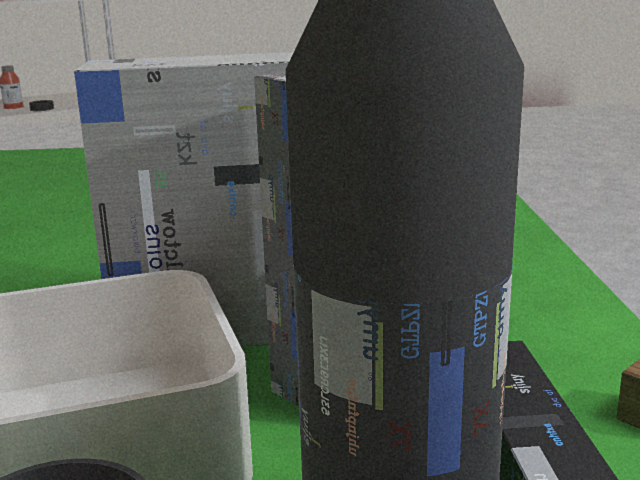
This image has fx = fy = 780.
Seen from the camera, the spot at column 618, row 357 lies at a depth of 55 centimetres.
From the viewpoint of this photo, the spot at column 542, row 189 is 310 centimetres away.
Along the camera's viewing axis, the spot at column 400, row 294 is 27 centimetres out.
